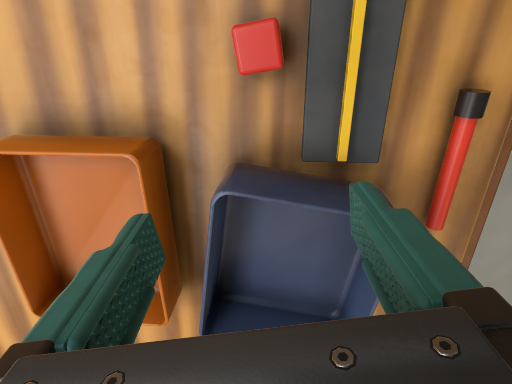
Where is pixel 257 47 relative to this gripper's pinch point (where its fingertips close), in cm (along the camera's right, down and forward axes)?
(0.3, -12.4, 8.0)

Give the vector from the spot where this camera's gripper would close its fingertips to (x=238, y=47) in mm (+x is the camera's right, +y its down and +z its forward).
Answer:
(-11, -124, 81)

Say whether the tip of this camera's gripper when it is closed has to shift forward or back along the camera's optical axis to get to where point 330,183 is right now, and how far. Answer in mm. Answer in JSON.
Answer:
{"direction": "forward", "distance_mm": 133}

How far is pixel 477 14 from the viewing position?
0.776ft

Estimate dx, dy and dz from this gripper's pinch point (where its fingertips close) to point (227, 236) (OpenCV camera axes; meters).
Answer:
(-0.029, 0.033, 0.186)

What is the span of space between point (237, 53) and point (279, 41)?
33 millimetres

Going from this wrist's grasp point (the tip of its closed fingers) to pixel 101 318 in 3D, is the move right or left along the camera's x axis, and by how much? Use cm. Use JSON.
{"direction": "left", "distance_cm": 4.8}

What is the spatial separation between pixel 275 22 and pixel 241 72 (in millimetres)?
43

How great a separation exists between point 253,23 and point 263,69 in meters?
0.032

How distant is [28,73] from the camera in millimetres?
287

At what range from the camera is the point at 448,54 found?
25.0cm

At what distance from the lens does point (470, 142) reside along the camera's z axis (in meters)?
0.264

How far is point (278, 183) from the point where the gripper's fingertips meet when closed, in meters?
0.120

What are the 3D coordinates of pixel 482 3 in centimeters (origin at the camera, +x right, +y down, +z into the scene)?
(17.1, -14.2, 23.3)

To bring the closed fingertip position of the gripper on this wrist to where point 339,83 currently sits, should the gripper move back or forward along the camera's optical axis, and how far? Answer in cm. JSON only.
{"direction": "forward", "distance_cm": 10.2}

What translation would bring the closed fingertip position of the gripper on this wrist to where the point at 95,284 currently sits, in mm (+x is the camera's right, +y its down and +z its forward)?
(-52, 16, -48)

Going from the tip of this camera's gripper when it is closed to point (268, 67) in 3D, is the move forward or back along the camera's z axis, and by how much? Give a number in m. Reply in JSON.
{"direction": "forward", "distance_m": 0.086}

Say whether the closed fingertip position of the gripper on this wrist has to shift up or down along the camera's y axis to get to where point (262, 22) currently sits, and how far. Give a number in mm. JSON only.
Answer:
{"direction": "up", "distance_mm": 139}

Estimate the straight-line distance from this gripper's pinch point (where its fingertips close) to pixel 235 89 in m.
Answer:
0.164

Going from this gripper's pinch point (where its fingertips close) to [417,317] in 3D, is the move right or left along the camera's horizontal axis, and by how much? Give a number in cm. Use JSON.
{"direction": "right", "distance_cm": 3.3}
